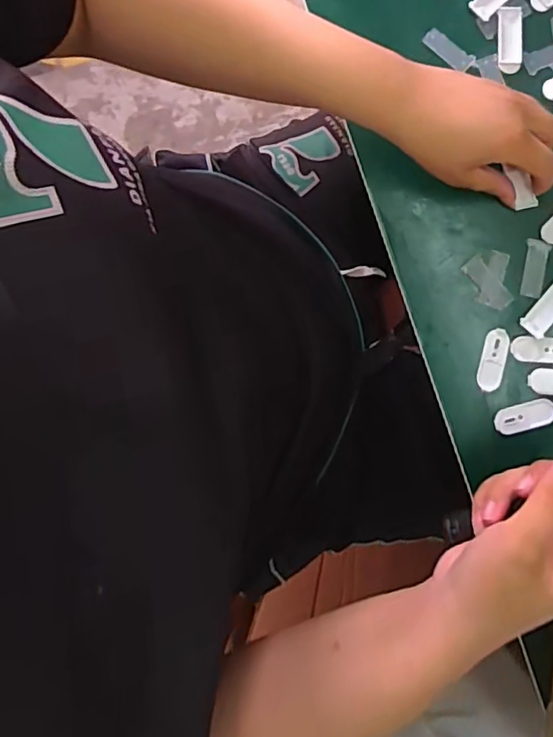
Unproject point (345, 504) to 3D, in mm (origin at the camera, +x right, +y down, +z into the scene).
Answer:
(81, 122, 613)

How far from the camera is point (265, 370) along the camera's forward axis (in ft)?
1.47

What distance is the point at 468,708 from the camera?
2.575 ft

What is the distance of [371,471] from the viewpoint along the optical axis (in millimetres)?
618

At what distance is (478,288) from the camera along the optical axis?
0.44 m

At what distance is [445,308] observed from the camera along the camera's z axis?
448 mm

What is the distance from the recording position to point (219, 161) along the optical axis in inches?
23.15

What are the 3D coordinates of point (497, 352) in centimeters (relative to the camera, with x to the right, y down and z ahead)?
(18.3, -1.6, 43.9)

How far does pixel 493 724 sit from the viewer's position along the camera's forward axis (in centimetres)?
74.4

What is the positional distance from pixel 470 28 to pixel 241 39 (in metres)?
0.21

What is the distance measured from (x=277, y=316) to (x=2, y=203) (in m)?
0.24

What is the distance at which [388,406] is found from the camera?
64.1 cm

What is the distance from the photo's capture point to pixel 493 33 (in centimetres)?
40.7

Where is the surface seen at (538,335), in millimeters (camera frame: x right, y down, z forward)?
(214, -29, 427)
